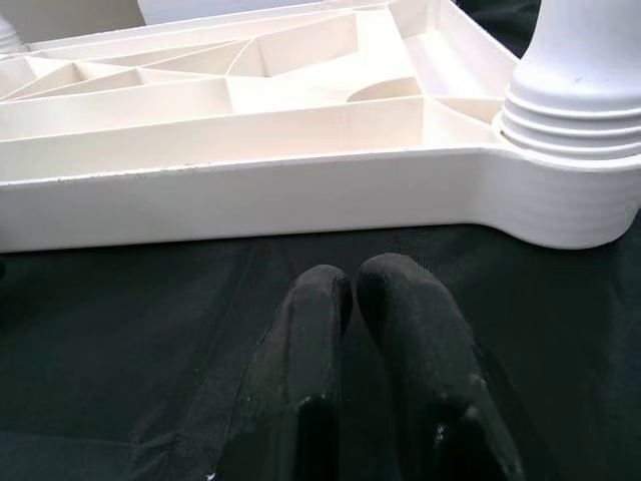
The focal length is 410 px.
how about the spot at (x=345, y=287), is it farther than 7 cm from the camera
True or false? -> true
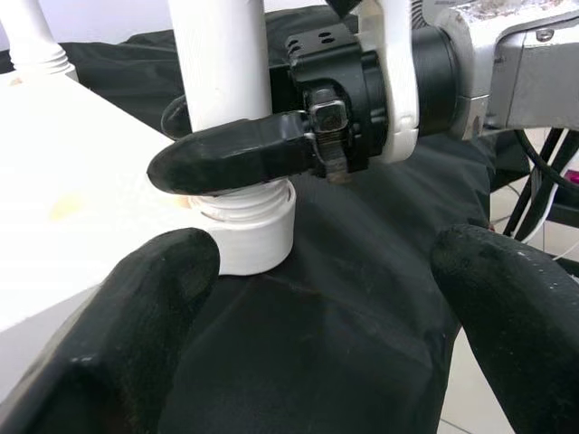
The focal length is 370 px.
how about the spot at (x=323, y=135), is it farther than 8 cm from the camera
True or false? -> true
